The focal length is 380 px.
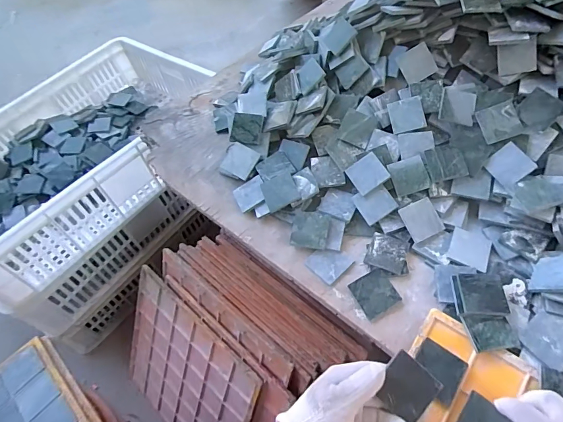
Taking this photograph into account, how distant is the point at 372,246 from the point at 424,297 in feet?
0.295

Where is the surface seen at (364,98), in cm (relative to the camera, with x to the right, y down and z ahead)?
(13.1, -17.6, 57.5)

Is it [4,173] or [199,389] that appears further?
[4,173]

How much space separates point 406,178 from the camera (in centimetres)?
52.4

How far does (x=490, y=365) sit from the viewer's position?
0.406m

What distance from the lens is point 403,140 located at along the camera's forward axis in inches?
21.39

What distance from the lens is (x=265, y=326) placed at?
2.109ft

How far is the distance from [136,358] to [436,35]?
84.8 centimetres

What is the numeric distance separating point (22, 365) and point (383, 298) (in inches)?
20.05

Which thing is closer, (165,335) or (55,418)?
(55,418)

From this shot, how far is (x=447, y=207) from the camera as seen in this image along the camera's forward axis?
1.681ft

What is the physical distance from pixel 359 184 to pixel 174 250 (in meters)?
0.372

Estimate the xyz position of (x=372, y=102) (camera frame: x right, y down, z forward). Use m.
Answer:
(0.141, -0.167, 0.566)

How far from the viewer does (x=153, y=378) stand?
847 mm

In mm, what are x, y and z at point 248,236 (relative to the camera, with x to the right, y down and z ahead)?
(-46, 34, 567)

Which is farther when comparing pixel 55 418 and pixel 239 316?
pixel 239 316

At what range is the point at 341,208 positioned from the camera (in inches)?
21.41

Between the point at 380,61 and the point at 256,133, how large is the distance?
223 millimetres

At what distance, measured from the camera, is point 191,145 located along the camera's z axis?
674 millimetres

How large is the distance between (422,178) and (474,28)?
239mm

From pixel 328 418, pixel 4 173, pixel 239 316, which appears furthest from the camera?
pixel 4 173

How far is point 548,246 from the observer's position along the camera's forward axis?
1.548 ft

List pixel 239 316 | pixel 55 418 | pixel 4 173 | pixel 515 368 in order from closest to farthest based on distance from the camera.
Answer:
pixel 515 368 < pixel 55 418 < pixel 239 316 < pixel 4 173
